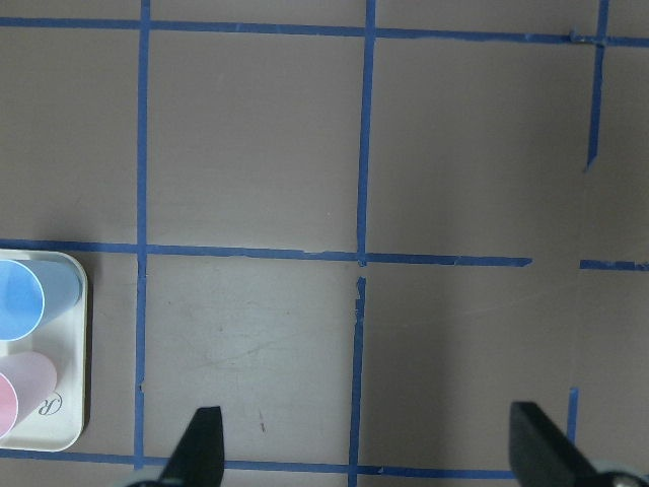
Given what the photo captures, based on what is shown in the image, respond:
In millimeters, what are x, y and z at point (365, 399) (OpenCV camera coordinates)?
(43, 171, 523)

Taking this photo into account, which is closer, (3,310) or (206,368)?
(3,310)

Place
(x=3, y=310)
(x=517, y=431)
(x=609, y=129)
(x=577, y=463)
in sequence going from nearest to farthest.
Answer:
1. (x=577, y=463)
2. (x=517, y=431)
3. (x=3, y=310)
4. (x=609, y=129)

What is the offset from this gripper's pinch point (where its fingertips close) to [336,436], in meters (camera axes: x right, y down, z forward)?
(-0.003, 0.157, 0.366)

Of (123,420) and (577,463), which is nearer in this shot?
(577,463)

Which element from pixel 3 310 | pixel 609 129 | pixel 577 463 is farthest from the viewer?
pixel 609 129

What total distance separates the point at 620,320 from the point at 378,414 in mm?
284

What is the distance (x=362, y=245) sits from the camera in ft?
1.68

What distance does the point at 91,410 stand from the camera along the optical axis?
1.731 ft

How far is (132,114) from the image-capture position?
50.7 centimetres

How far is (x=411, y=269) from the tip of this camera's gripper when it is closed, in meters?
0.36

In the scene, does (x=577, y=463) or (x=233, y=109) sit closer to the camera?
(x=577, y=463)

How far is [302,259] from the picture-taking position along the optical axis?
51.4 cm

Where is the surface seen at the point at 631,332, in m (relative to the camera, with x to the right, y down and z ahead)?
(0.334, 0.095, 0.515)

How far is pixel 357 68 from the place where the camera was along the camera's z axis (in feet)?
1.64

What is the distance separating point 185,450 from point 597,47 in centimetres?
56.1

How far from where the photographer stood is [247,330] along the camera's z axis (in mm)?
520

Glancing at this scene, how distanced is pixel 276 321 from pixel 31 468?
0.33 meters

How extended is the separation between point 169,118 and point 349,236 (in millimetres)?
232

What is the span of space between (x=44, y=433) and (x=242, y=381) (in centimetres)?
23.1

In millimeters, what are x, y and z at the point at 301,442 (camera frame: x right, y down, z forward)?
(-29, 221, 527)

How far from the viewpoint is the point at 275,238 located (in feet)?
1.68

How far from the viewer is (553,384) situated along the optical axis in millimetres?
520

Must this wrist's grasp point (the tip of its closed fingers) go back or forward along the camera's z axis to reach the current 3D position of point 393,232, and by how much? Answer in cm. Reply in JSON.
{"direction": "forward", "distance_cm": 35.1}

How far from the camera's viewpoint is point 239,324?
1.705 ft

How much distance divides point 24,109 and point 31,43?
0.232 feet

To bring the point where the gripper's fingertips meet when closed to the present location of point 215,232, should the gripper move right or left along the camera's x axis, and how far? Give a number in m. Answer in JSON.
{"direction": "left", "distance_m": 0.135}
